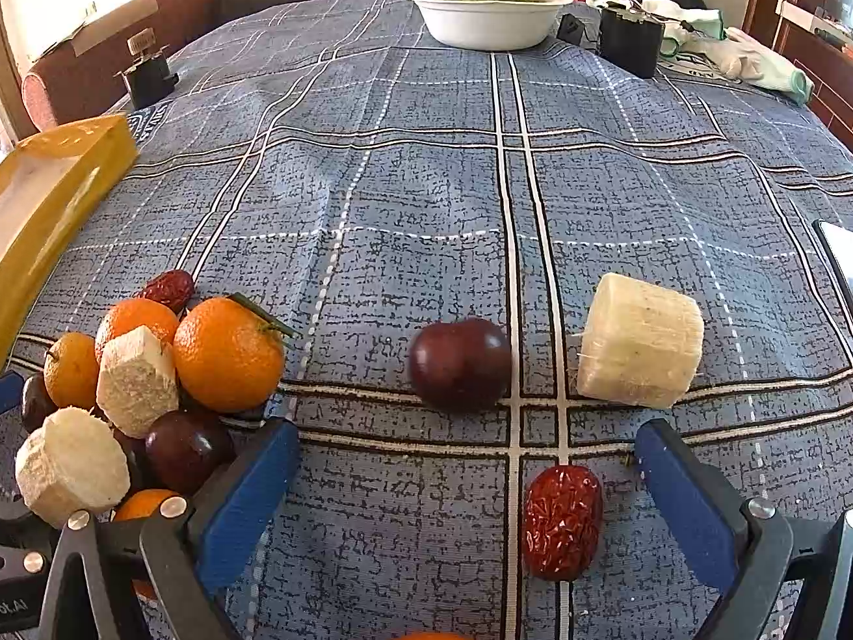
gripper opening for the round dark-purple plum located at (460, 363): 2.9 cm.
